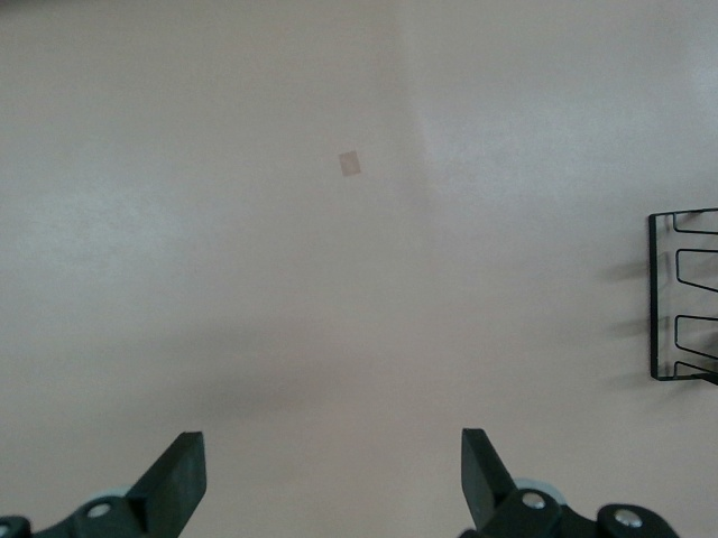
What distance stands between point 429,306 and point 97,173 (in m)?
0.478

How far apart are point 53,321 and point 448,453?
0.575 metres

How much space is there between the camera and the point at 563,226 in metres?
0.574

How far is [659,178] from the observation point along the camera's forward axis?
567mm

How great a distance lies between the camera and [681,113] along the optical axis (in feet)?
1.835

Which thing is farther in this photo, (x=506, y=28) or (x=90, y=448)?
(x=90, y=448)

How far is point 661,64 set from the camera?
0.555 metres

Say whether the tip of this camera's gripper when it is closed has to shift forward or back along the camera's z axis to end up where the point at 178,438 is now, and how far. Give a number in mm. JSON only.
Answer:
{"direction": "back", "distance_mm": 19}

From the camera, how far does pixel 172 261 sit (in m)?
0.584

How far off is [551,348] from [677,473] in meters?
0.254

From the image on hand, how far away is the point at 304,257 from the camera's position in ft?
1.908

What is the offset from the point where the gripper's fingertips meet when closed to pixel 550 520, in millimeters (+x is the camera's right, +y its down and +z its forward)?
(52, -7, -68)

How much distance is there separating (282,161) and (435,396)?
377 millimetres

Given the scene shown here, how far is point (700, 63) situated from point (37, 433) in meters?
1.020

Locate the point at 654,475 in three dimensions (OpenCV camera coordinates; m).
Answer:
(0.407, 0.282, 0.600)

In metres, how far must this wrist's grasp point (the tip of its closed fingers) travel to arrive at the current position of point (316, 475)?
0.498

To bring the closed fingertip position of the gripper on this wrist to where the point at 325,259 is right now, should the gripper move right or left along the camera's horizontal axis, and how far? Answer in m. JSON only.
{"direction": "left", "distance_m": 0.039}

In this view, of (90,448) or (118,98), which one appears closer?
(118,98)

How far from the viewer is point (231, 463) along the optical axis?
60.7cm

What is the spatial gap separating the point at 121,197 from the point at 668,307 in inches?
29.46

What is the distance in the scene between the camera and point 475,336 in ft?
1.928

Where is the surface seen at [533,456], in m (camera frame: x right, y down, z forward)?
(0.238, 0.254, 0.600)

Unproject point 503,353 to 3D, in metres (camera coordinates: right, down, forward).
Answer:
(0.191, 0.108, 0.589)

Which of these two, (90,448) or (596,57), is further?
(90,448)

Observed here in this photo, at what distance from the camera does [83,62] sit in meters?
0.563
